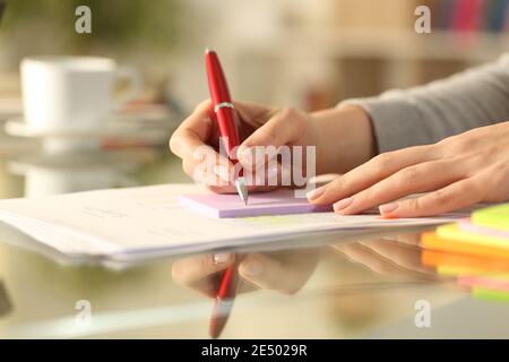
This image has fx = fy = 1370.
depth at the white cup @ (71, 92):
136.7 cm
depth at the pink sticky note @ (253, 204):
97.2 cm
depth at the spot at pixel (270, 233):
89.1 cm
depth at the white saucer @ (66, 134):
135.8 cm
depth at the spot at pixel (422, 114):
120.9 cm
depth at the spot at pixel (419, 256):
86.3 cm
